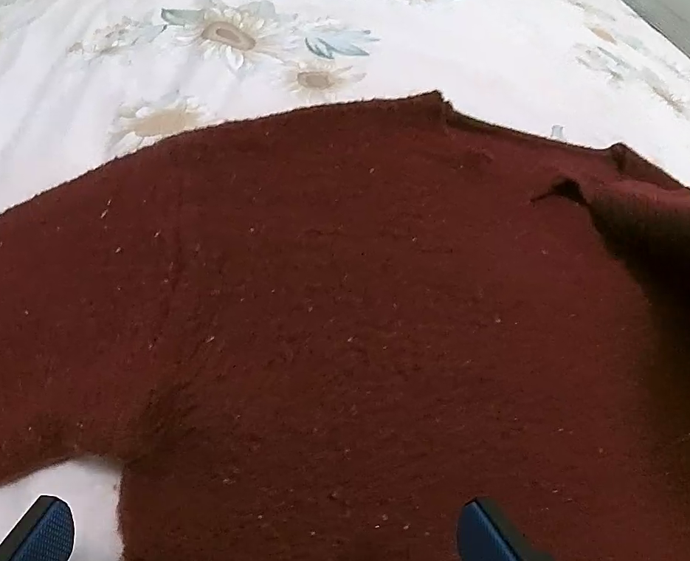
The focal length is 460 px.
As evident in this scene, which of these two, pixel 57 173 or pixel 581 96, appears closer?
pixel 57 173

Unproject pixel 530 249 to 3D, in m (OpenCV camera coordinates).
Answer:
(0.103, -0.020, 0.239)

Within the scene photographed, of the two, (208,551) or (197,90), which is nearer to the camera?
(208,551)

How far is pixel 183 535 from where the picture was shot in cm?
13.5

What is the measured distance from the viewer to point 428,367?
188mm

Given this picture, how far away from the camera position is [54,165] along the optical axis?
0.243m

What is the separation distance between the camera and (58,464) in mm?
147

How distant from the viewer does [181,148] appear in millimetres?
239

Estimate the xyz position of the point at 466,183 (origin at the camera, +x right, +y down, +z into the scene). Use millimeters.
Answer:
(72, -58, 257)

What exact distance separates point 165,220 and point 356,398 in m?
0.125

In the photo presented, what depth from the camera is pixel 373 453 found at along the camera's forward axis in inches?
6.43

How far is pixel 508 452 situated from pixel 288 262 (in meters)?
0.127

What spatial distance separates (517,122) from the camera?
12.96 inches

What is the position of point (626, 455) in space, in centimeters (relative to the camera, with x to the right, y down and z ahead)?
(14.0, 7.4, 17.8)

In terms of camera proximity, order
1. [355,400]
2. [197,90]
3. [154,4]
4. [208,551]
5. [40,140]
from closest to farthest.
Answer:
[208,551]
[355,400]
[40,140]
[197,90]
[154,4]

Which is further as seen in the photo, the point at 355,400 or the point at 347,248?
the point at 347,248

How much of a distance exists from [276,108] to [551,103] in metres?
0.251

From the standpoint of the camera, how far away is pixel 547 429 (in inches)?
7.10

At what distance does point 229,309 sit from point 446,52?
0.345m

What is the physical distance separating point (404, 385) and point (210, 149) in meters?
0.163

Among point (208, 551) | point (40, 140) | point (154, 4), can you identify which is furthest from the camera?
point (154, 4)

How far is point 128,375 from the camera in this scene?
0.160m

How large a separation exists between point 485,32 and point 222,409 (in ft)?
1.619
